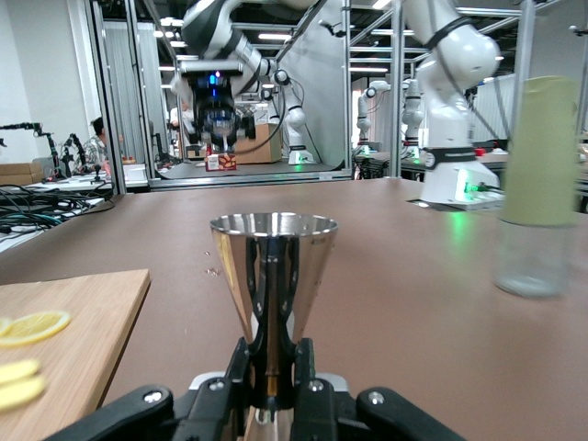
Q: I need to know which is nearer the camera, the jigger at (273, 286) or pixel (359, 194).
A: Should be the jigger at (273, 286).
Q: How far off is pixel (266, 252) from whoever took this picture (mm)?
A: Approximately 101 millimetres.
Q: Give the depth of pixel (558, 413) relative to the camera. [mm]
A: It's 232 millimetres away.
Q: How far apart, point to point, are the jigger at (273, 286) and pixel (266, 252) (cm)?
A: The distance is about 1.1 centimetres.
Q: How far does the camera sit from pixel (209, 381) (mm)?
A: 119 millimetres from the camera.
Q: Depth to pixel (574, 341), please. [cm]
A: 31.1 centimetres, roughly.
